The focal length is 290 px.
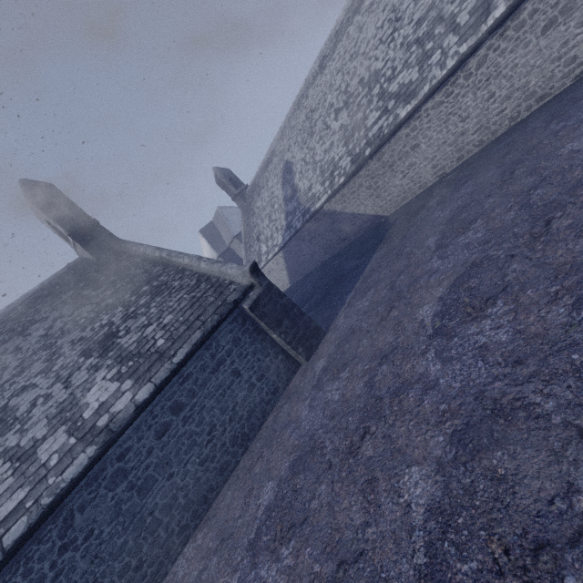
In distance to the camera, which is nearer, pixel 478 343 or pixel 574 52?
pixel 478 343

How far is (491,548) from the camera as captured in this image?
2471 millimetres

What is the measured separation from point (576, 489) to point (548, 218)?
176 inches

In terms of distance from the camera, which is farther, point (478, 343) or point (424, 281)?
point (424, 281)

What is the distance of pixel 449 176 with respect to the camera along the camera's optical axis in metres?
11.6

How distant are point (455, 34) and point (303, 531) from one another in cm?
1419

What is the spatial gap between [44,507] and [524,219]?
10.7 meters

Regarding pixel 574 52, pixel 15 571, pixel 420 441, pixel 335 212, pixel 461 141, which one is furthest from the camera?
pixel 335 212

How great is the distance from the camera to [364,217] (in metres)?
15.9

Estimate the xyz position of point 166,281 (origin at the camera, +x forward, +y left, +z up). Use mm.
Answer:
(10148, 4361, 365)

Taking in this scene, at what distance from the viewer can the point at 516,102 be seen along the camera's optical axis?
31.5 feet

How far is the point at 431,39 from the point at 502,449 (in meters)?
13.4

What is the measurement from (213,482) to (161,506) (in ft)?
3.88

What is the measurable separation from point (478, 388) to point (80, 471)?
7519 mm

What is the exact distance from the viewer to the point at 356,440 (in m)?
4.72

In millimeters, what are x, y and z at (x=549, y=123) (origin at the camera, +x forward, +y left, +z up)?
(7820, -6928, 4509)

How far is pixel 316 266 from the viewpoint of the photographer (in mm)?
21141

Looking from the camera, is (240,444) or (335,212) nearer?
(240,444)

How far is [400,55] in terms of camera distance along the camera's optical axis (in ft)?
38.9

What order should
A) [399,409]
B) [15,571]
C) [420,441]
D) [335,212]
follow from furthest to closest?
[335,212] > [15,571] > [399,409] > [420,441]

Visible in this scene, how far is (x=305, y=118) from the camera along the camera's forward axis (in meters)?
19.0

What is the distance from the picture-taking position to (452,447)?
11.1 ft

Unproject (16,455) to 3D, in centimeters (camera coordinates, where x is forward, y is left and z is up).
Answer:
(660, 622, -372)
